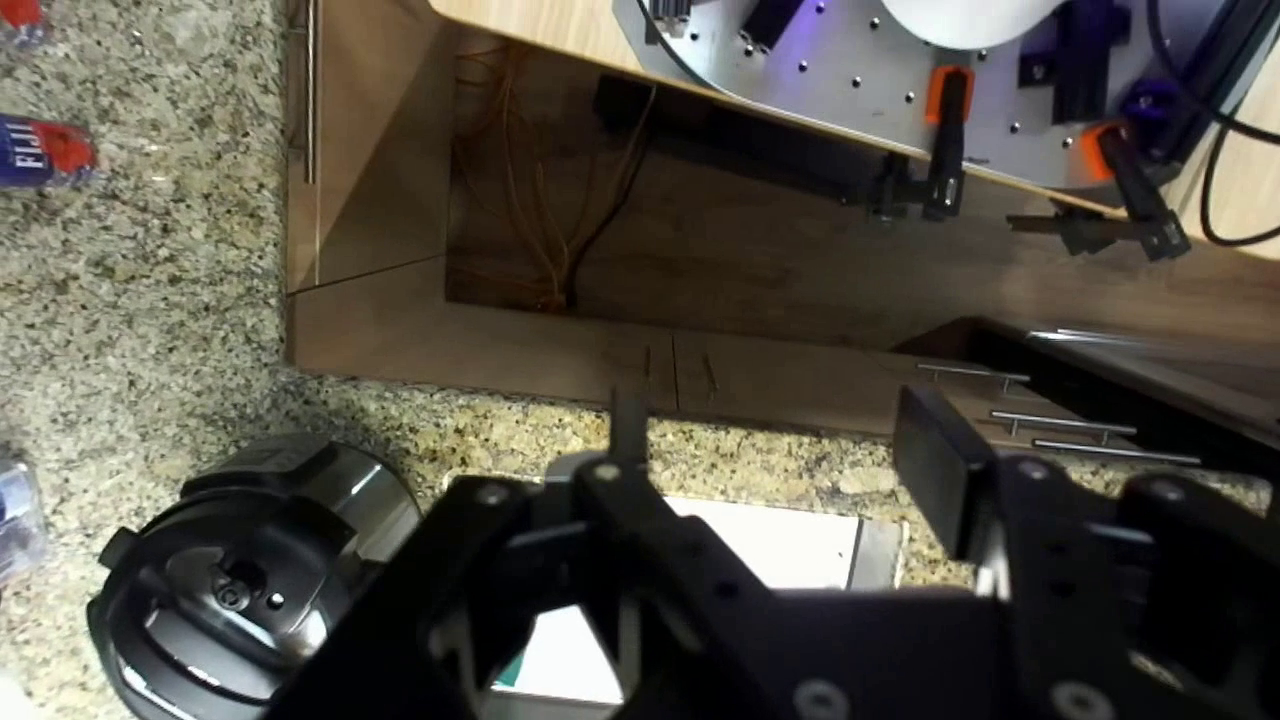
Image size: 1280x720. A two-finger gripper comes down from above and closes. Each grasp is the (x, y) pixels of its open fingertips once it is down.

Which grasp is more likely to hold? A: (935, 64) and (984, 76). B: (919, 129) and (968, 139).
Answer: B

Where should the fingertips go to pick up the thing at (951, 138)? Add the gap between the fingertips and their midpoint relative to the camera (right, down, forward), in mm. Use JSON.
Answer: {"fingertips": [[918, 142], [968, 146]], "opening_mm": 38, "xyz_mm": [220, -160, 541]}

